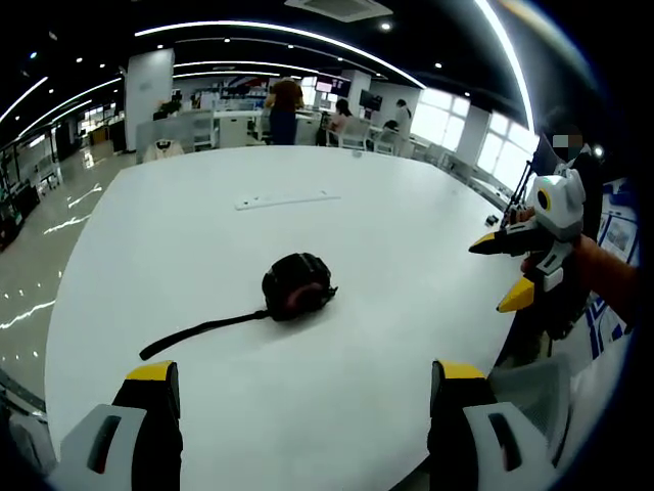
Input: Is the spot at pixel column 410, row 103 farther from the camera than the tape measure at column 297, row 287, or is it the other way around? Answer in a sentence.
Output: Measured from the camera, the farther of the spot at pixel column 410, row 103 and the tape measure at column 297, row 287 is the spot at pixel column 410, row 103.
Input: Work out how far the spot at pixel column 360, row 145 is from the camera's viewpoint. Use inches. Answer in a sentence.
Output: Looking through the camera, the spot at pixel column 360, row 145 is about 112.6 inches away.
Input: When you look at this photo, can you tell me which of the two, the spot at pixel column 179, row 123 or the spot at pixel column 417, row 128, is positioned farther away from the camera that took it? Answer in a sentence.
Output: Depth comparison of the spot at pixel column 179, row 123 and the spot at pixel column 417, row 128: the farther is the spot at pixel column 417, row 128.
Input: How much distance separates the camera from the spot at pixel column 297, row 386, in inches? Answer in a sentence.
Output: From where the picture was taken, the spot at pixel column 297, row 386 is about 8.5 inches away.
